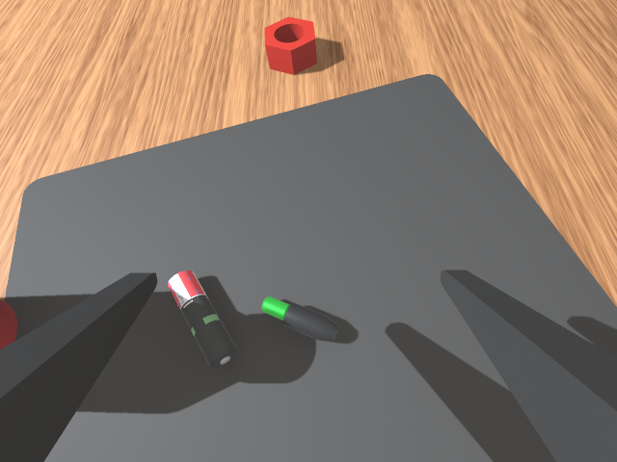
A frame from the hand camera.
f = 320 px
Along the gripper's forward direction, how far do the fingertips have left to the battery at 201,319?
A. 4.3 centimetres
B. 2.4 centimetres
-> A. 4.3 centimetres
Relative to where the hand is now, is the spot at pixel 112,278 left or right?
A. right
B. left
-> B. left
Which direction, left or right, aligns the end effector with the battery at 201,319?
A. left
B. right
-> A. left
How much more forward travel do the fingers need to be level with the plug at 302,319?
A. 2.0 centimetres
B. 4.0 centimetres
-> B. 4.0 centimetres
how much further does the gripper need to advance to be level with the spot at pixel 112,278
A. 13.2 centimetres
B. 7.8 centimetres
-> B. 7.8 centimetres
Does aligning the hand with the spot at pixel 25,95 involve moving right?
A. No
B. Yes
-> A. No
